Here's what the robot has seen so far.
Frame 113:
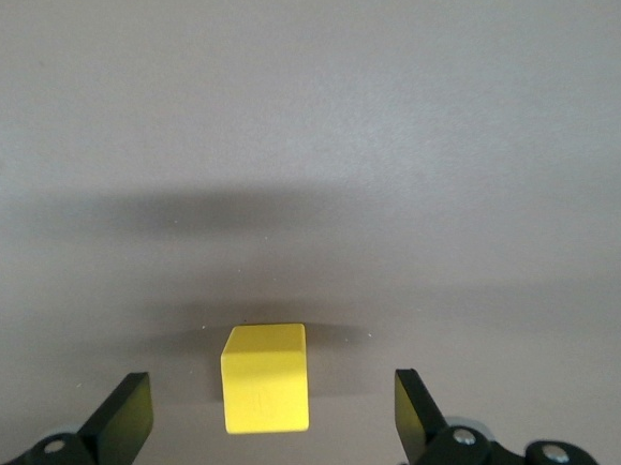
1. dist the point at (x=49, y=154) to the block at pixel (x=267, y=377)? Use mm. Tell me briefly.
Roughly 205 mm in a straight line.
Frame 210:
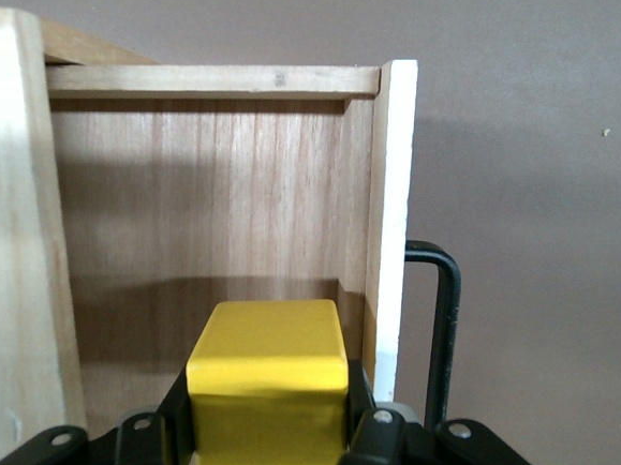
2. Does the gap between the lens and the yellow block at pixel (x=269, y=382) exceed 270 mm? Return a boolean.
false
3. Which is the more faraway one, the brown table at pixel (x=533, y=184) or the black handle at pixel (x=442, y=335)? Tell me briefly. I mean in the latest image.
Looks like the brown table.
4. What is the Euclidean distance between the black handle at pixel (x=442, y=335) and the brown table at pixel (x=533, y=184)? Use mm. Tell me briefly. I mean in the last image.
My estimate is 197 mm.
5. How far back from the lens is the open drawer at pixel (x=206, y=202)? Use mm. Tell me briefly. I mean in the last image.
It's roughly 187 mm from the lens.
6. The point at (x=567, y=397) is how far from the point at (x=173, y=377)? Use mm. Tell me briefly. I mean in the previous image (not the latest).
Straight line: 281 mm.
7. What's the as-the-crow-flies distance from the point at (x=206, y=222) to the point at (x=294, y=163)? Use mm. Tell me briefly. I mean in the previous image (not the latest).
Best guess: 71 mm.
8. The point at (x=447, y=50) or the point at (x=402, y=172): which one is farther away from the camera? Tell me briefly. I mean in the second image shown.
The point at (x=447, y=50) sits farther back.
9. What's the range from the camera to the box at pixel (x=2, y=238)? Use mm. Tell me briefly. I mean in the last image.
That's 131 mm.
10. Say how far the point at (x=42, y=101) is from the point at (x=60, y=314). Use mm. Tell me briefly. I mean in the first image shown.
The distance is about 145 mm.
